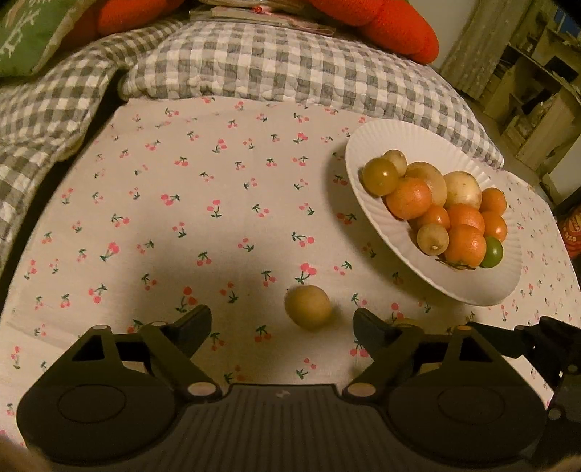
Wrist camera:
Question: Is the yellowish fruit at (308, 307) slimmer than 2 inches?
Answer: Yep

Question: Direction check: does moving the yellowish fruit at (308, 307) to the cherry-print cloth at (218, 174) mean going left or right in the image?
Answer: Left

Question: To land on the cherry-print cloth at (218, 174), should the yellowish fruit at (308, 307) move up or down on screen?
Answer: Up

